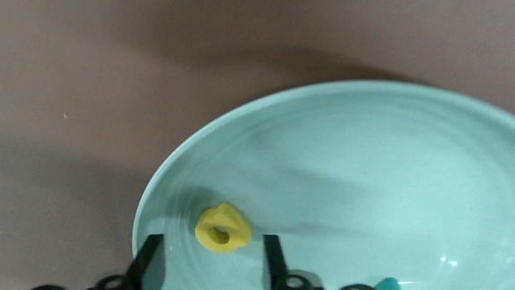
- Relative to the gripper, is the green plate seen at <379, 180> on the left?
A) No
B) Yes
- A)
